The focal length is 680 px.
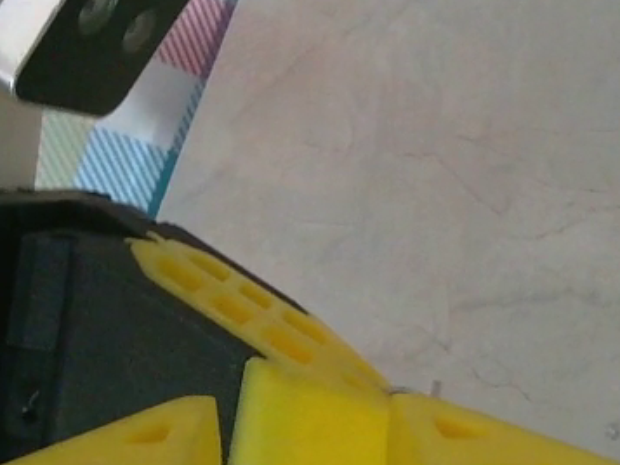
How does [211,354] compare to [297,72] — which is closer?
[211,354]

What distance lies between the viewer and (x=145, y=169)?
74.2cm

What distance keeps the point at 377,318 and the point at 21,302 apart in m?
0.271

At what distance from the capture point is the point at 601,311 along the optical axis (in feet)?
0.875

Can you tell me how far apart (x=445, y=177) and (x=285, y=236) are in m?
0.150

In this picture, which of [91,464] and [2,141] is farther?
[2,141]

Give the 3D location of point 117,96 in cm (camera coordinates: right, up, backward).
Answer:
(-4.1, 2.9, -14.2)

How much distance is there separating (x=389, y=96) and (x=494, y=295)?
0.505 ft

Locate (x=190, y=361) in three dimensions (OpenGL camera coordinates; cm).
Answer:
(-1.9, -2.1, -11.1)

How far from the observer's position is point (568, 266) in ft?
0.926

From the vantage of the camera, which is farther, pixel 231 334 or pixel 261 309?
pixel 261 309

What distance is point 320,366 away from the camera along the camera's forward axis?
0.404 feet

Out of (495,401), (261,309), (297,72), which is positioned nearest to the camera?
(261,309)

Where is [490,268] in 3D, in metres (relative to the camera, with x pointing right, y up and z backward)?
(0.082, -0.016, -0.316)

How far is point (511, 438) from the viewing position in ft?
0.257

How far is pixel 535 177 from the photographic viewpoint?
307 millimetres

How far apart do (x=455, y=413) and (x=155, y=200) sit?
0.703m

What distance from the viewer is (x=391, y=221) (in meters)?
0.382

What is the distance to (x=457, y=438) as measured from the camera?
0.260 feet

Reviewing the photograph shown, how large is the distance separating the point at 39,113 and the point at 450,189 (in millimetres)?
241

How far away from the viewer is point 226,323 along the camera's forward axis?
0.117 metres

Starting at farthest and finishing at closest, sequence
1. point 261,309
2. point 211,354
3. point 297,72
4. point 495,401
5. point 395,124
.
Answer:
point 297,72
point 395,124
point 495,401
point 261,309
point 211,354

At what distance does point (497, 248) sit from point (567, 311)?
0.047m
